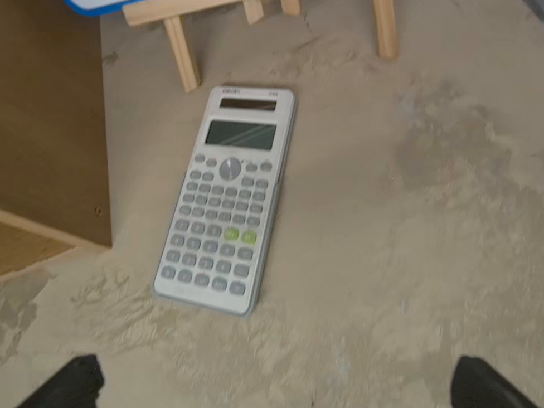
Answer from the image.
[request] How far does the white calculator at (227, 202) sit from the gripper fingertips? (in cm)
[reply] 20.4cm
